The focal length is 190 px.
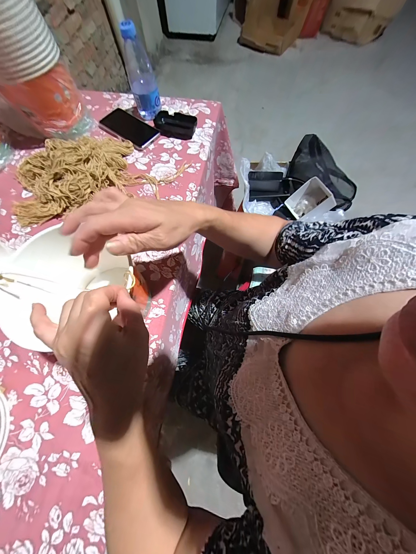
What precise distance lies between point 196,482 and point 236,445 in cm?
95.2

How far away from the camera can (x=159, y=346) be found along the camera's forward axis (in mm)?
343

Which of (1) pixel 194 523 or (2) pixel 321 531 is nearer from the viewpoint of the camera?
(2) pixel 321 531

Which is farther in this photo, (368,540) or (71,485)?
(71,485)

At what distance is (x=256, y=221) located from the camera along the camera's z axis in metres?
0.326

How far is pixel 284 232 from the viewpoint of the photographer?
1.063 feet

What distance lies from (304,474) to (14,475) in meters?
0.406

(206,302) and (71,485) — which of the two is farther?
(206,302)

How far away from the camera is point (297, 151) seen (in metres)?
0.691

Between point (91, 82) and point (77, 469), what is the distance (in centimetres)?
232.8

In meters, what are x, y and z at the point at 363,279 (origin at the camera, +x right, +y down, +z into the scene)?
(0.155, 0.003, 0.191)

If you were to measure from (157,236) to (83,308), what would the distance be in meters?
0.099

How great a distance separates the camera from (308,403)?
0.558 ft

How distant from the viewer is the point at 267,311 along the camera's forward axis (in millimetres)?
268

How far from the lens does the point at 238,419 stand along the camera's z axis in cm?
22.1

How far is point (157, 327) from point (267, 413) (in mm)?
219

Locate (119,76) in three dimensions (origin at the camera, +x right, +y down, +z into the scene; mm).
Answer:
(-822, -1865, 1772)

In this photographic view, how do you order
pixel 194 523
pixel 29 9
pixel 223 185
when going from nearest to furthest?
pixel 194 523 < pixel 29 9 < pixel 223 185

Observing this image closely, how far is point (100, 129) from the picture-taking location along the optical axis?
0.524 metres

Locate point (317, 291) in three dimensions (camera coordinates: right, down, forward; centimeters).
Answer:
(12.8, 1.7, 22.3)

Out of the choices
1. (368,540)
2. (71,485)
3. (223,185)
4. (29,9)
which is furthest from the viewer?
(223,185)

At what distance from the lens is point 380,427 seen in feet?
0.433

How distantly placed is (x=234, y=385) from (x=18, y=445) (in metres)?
0.348
